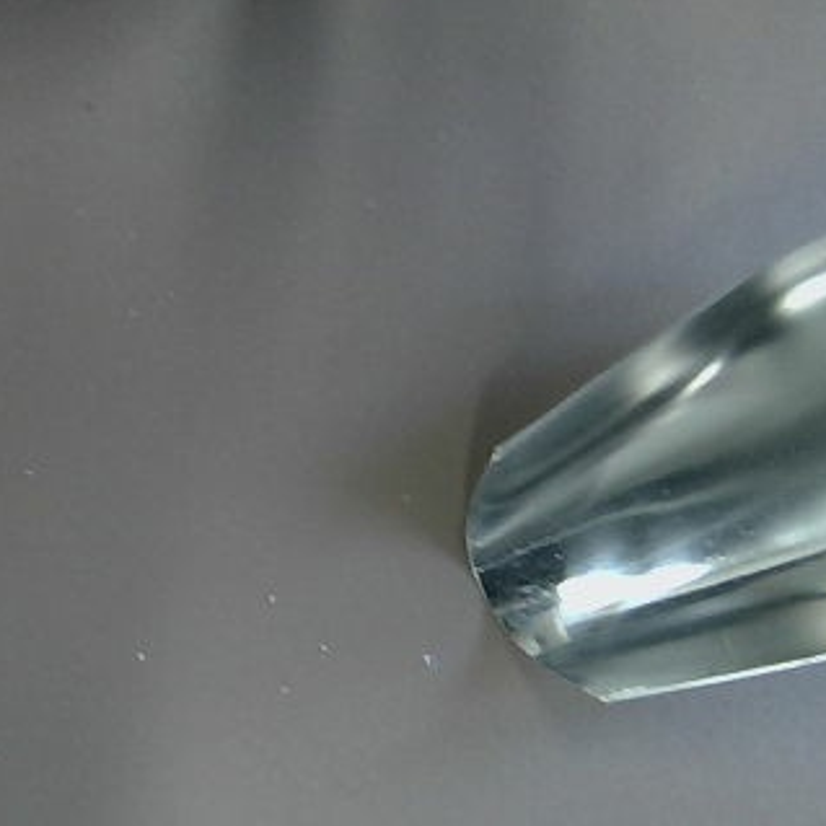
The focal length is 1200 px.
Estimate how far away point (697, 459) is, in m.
0.288
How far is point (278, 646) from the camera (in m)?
0.312
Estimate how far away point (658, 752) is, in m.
0.313
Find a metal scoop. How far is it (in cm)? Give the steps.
Position in the image: (814, 475)
Opposite edges: (740, 289), (817, 659)
Size in the image = √((817 - 740)² + (659 - 289)²) = 378 px
Physical size ≈ 9.3 cm
Depth = focal length · physical size / size in the image = 1200 · 9.3 / 378 = 29.5 cm
